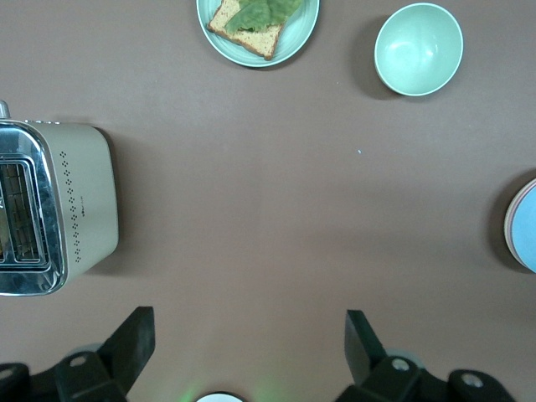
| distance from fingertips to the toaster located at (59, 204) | 16.0 inches |
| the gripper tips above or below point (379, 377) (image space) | above |
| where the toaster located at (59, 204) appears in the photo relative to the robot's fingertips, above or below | above |
